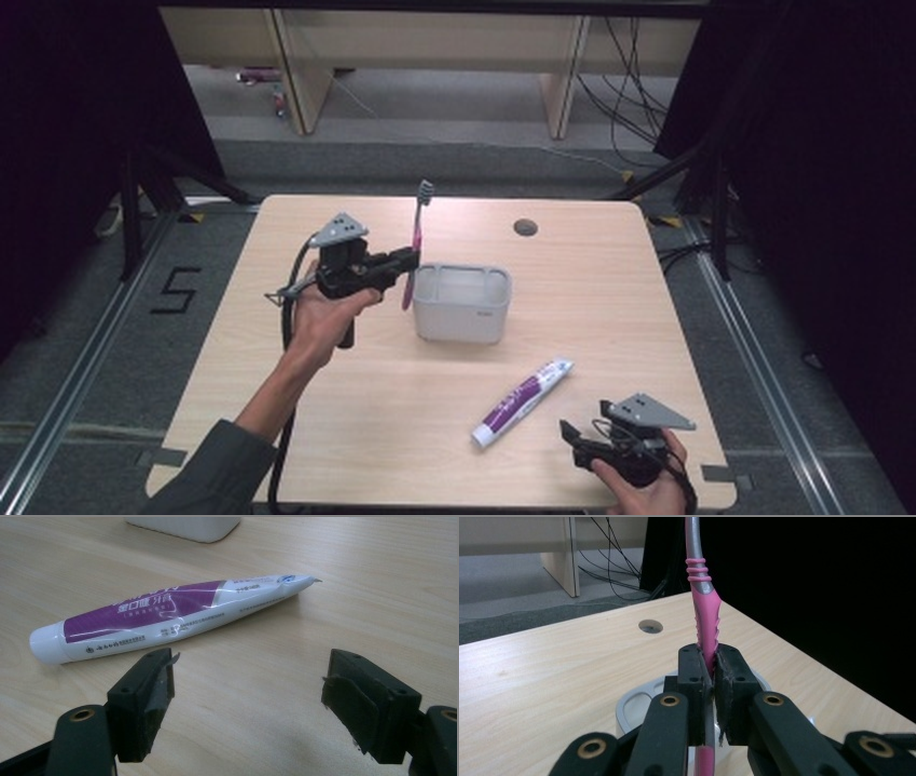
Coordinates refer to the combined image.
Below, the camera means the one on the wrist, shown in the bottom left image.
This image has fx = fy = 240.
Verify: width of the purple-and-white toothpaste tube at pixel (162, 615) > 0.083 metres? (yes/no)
No

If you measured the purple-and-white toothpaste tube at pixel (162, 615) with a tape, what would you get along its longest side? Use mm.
188 millimetres

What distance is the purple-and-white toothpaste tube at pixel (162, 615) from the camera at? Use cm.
15.9 centimetres

